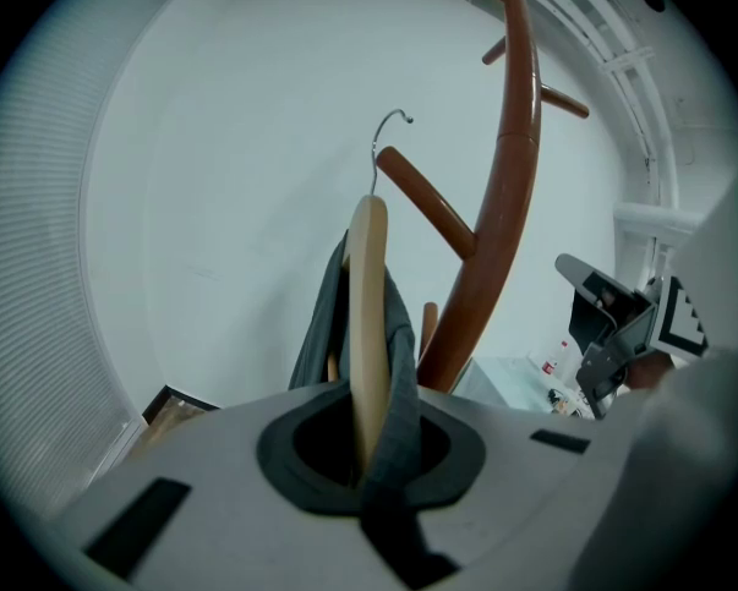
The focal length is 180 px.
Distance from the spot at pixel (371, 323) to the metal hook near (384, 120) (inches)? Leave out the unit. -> 23.5
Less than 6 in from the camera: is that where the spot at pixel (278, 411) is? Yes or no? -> yes
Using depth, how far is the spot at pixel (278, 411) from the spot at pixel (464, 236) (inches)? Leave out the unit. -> 5.1
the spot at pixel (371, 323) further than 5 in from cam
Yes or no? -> no
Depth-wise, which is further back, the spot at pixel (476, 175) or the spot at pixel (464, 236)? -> spot at pixel (476, 175)
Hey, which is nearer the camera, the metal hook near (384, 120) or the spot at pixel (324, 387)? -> spot at pixel (324, 387)
